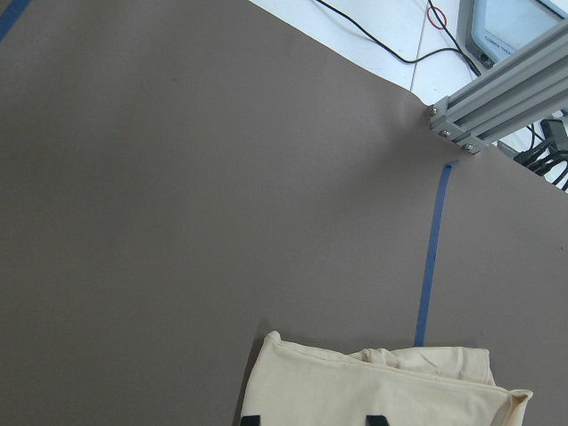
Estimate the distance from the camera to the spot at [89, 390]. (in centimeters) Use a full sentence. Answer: The distance between the lens and the spot at [89, 390] is 25.6 centimetres.
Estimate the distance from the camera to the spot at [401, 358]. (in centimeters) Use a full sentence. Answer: The distance between the lens and the spot at [401, 358] is 35.2 centimetres.
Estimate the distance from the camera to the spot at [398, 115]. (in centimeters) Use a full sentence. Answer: The distance between the lens and the spot at [398, 115] is 42.9 centimetres.
